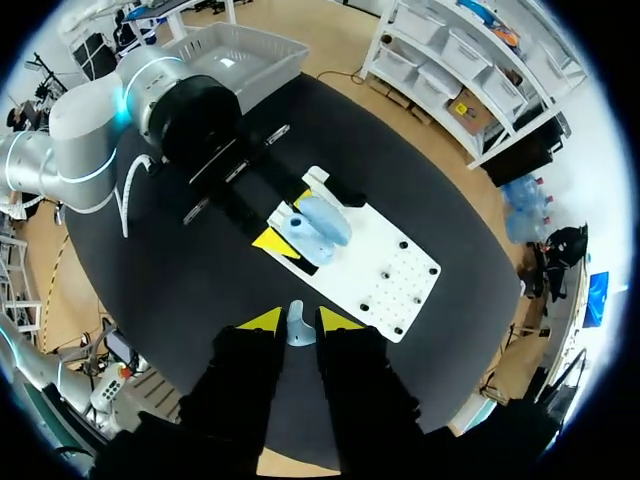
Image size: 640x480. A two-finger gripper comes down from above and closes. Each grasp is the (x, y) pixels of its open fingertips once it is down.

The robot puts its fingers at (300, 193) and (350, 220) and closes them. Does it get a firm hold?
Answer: No

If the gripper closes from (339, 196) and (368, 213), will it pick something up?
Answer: No

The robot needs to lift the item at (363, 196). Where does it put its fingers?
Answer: [[318, 180], [362, 214]]

